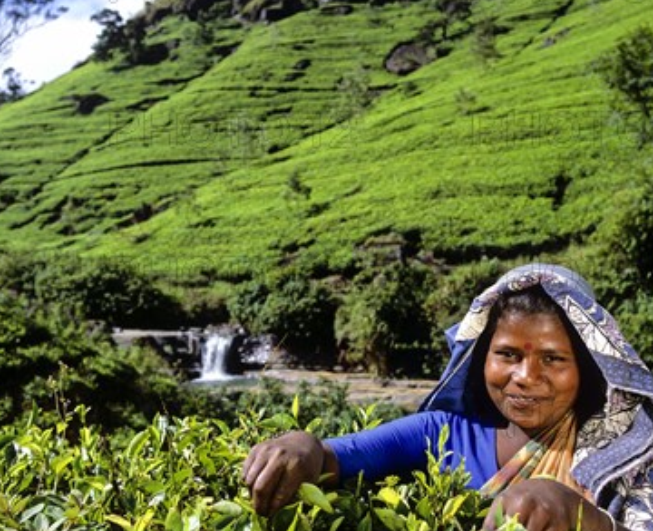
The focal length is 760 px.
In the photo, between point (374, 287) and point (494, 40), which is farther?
point (494, 40)

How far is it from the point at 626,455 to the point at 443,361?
47.7 ft

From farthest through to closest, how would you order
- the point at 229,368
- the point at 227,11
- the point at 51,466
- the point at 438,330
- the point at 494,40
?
the point at 227,11 → the point at 494,40 → the point at 229,368 → the point at 438,330 → the point at 51,466

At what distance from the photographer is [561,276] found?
6.50 ft

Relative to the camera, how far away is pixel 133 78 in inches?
2591

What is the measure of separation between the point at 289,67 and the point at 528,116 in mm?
27067

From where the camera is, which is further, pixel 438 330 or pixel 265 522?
pixel 438 330

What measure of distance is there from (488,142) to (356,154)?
677cm

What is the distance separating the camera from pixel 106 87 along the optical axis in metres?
64.8

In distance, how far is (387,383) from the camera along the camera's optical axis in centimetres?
1561

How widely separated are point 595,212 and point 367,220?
7.87 meters

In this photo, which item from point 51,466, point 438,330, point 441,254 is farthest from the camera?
point 441,254

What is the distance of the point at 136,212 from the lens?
39724 millimetres

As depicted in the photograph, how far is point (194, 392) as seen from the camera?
11.2 metres

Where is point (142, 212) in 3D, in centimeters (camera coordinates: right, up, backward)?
(-967, 276, -3962)

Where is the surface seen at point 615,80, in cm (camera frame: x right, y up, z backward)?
(752, 483, -2032)

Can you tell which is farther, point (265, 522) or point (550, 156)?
point (550, 156)

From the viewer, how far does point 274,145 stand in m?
45.5

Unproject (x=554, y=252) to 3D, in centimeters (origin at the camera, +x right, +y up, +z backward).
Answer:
(683, 39, -2341)

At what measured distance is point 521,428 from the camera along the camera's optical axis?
2.07m

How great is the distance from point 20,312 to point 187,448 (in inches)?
422

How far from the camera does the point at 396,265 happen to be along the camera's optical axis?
20.1 metres

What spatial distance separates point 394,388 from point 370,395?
1.28m
